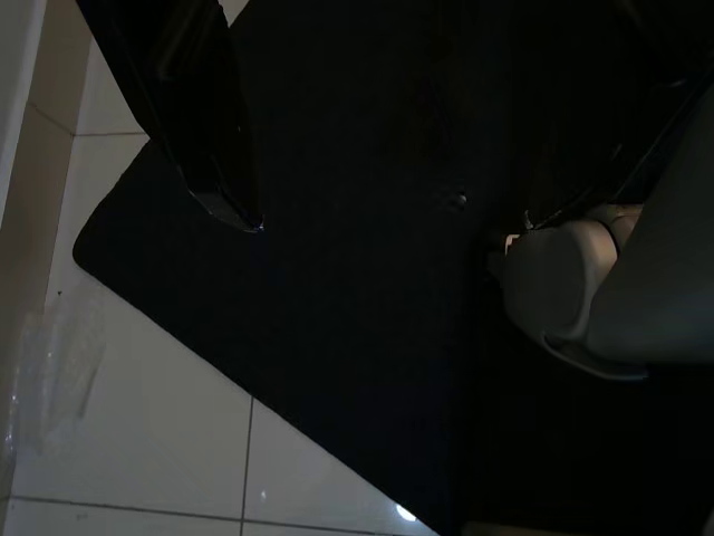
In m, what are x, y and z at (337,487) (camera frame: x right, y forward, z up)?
(-0.023, 0.539, -0.257)

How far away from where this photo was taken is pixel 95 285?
61.1 cm

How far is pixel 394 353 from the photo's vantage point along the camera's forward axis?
54.8 centimetres

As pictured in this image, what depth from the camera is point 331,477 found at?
542 millimetres

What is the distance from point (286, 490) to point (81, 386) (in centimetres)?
30.6

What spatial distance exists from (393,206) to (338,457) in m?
0.325

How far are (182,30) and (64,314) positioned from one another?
0.666 meters

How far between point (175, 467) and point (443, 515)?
1.114ft

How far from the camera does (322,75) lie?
62.1cm

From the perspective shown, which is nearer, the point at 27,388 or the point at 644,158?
the point at 644,158

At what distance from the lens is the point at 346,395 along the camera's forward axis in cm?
54.9

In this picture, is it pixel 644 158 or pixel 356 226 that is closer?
pixel 644 158

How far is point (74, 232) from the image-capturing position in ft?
2.070

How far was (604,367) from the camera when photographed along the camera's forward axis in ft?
0.877

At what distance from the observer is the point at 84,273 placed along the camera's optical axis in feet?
2.024

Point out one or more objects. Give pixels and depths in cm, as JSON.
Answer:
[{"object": "dark mat", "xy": [336, 369], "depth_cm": 55.4}]

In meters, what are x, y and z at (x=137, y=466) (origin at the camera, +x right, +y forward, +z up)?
(-0.281, 0.565, -0.242)
